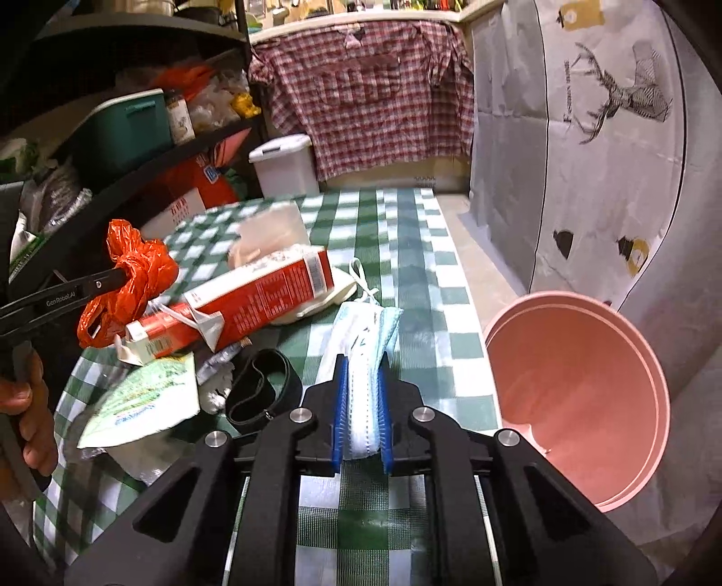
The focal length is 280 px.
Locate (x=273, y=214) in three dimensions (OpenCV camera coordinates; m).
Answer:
(-0.083, -0.077, 0.247)

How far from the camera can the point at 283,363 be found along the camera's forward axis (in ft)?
0.619

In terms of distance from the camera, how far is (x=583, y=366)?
280mm

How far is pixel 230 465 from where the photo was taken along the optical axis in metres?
0.060

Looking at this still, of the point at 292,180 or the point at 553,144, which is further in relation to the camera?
the point at 292,180

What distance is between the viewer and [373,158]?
1.000 metres

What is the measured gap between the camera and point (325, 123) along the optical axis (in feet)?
2.966

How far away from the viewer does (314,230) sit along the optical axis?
0.365 metres

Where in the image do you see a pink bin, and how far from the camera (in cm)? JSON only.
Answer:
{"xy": [573, 396], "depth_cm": 29.9}

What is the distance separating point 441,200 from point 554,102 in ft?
2.624

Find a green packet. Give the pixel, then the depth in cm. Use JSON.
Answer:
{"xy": [149, 401], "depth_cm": 12.9}

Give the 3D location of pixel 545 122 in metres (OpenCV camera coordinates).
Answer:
(0.371, -0.347, 0.381)

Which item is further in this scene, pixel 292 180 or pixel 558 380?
pixel 292 180

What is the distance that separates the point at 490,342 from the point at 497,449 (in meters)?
0.217

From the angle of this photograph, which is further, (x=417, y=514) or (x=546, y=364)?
(x=546, y=364)

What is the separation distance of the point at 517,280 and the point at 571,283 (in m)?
0.251

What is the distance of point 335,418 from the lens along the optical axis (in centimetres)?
8.1

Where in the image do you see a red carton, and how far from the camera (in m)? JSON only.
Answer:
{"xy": [257, 302], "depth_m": 0.197}

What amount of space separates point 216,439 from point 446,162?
1.220 meters

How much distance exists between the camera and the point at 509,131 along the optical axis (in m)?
0.557

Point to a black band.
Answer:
(262, 392)
